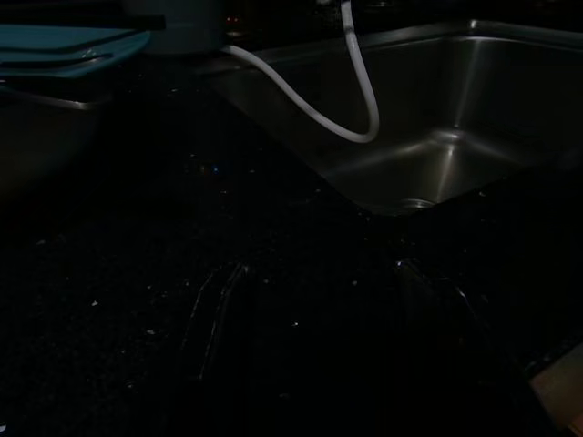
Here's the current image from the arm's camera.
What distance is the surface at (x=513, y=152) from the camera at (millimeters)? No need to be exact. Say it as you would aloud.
Six hundred sixteen millimetres
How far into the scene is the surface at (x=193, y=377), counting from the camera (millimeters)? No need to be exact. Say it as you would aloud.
Sixty-one millimetres
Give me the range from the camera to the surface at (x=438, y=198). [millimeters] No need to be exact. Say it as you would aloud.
Five hundred ninety-three millimetres
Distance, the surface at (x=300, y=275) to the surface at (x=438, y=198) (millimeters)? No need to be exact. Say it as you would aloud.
Five hundred twenty-seven millimetres
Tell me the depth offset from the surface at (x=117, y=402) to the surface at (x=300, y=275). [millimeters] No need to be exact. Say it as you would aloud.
Thirty-three millimetres
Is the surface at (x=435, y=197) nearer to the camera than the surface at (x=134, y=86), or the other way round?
The surface at (x=134, y=86)
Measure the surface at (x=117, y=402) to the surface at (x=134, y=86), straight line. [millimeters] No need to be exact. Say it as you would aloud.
Two hundred forty-six millimetres
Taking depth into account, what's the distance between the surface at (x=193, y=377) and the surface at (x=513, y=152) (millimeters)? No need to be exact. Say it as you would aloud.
Six hundred eighty-six millimetres
